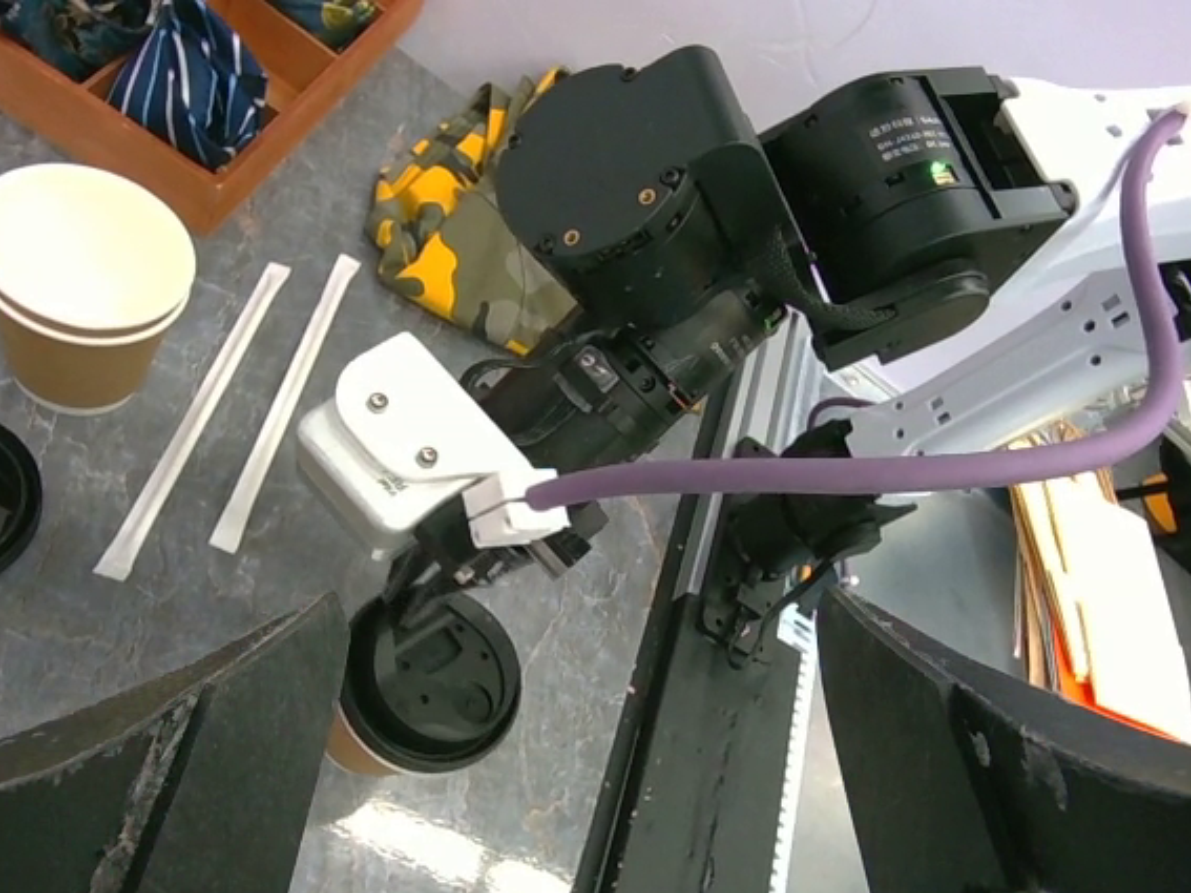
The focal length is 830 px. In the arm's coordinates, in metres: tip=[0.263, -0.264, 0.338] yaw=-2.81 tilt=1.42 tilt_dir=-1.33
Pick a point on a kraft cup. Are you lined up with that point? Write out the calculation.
Kraft cup: pixel (74, 372)
Spot straight below the gripper: (258, 842)
Offset right in the image ≈ -0.132 m
Offset up in the image ≈ 0.195 m
Image right, in the arm's axes = (cos(yaw), sin(yaw)) = (cos(-2.81), sin(-2.81)) = (-0.946, -0.326)
Image up, in the arm's axes = (-sin(yaw), cos(yaw)) = (0.326, -0.946)
Move = offset right × image right + offset up × image up = -0.132 × (-0.946, -0.326) + 0.195 × (0.326, -0.946) = (0.188, -0.141) m
Target = tip + move = (0.263, -0.264) + (0.188, -0.141) = (0.451, -0.405) m
Length of the move = √(0.188² + (-0.141)²) = 0.235 m
Lined up (within 0.02 m)? 0.235 ≥ 0.02, so no
